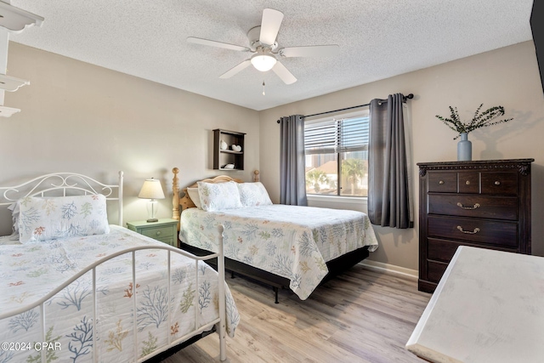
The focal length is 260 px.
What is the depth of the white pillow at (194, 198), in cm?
360.0
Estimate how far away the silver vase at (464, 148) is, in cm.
252.7
